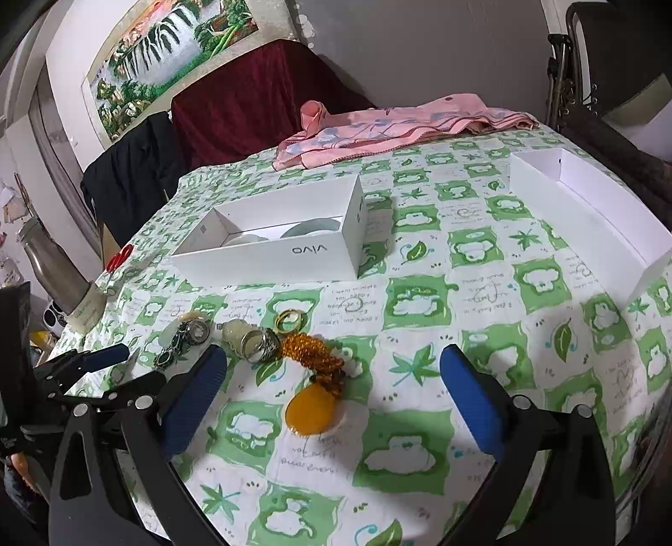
in the picture how much farther away the surface at (132, 240) is than the surface at (318, 175)
Answer:
10.6 cm
in the picture how much farther away the surface at (307, 106) is than the surface at (497, 262)
Answer:
35.9 cm
in the picture how much farther away the surface at (539, 151) is than the surface at (196, 384)
Answer:
11.5 cm
How much distance separates the camera from the surface at (412, 249)?
Answer:
20.3 cm
What's the straight distance from the surface at (307, 106) over to the surface at (132, 240)?
Answer:
53.0 cm
